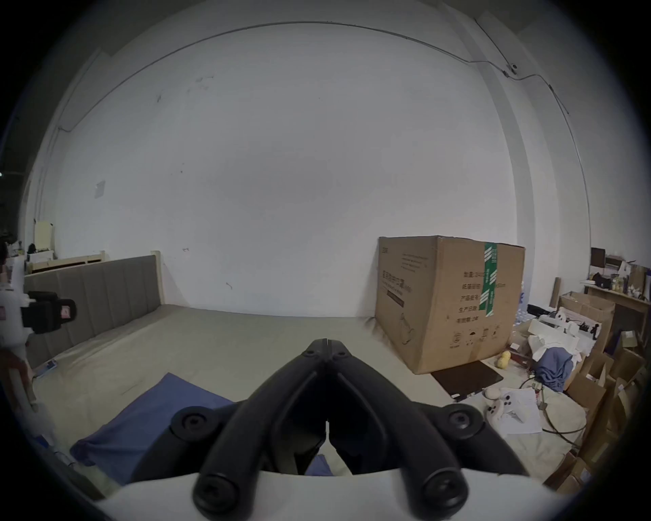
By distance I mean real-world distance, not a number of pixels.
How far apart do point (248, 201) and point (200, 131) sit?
2.347 ft

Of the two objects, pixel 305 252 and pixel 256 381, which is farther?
pixel 305 252

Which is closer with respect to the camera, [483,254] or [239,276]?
[483,254]

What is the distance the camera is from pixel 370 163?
1071mm

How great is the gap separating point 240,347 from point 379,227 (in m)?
0.98

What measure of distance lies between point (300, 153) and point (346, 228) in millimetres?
540

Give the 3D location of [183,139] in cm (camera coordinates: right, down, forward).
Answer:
(-104.3, -89.5, 97.6)

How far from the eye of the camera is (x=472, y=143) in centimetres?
105.5

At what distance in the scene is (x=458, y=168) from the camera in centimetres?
108.3

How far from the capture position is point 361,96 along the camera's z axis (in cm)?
100.9

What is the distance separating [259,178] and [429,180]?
3.566ft

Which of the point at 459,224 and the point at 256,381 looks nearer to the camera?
the point at 256,381

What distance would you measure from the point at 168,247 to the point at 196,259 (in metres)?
0.27

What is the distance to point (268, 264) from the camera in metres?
1.11

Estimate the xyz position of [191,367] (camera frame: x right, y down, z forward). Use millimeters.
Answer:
(-482, 382, 517)

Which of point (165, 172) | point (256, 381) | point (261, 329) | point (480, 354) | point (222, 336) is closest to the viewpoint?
point (256, 381)

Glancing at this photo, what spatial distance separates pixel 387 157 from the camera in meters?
1.07

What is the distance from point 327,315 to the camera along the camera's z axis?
1161 mm

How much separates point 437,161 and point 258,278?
1.42 metres

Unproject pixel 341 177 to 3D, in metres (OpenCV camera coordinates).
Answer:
(0.100, -0.498, 1.076)

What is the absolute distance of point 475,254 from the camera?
1.737 feet

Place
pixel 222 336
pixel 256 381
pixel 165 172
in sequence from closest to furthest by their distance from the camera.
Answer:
pixel 256 381
pixel 222 336
pixel 165 172

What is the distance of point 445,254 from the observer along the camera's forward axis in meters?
0.53
